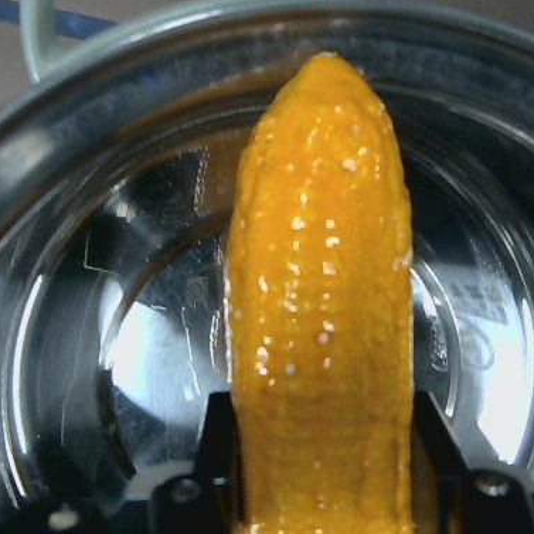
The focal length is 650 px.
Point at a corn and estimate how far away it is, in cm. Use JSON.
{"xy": [317, 286], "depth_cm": 13.8}
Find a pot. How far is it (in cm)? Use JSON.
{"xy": [21, 346], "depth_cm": 20.1}
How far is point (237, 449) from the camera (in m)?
0.14
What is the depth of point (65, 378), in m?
0.22
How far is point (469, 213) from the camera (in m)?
0.22
